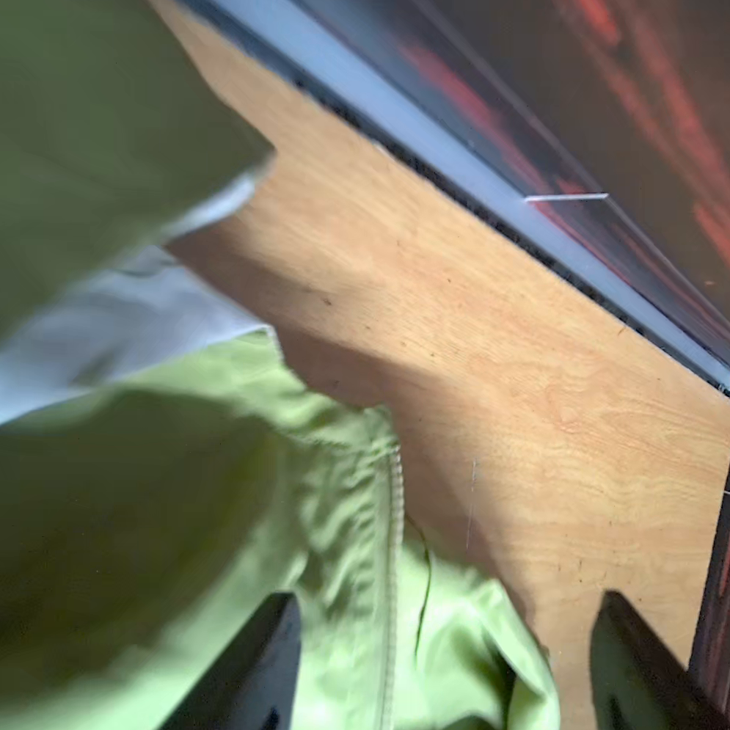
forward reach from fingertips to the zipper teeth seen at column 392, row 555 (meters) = 0.06
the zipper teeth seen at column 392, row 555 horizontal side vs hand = left
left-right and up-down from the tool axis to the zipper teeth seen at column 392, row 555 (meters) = left 0.01; down 0.05
